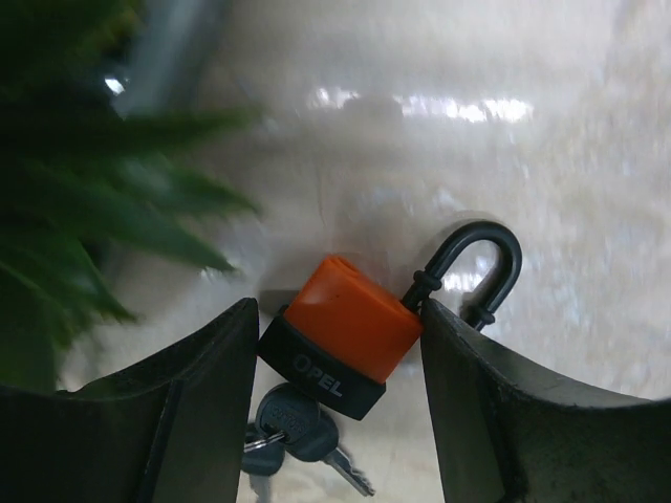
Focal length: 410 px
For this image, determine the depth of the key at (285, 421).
16.0 cm

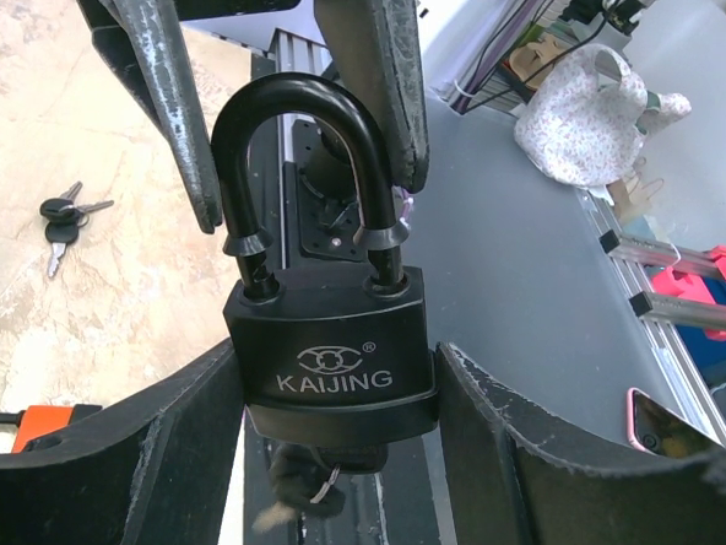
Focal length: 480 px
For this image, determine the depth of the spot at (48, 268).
35.9 cm

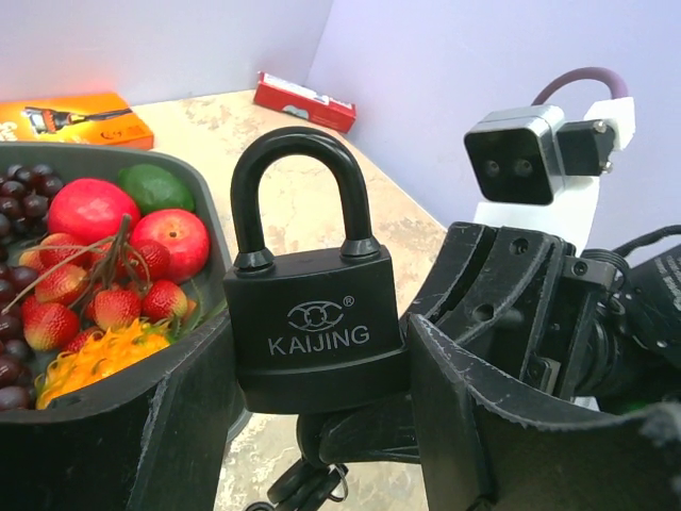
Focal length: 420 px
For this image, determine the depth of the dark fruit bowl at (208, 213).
45.9 cm

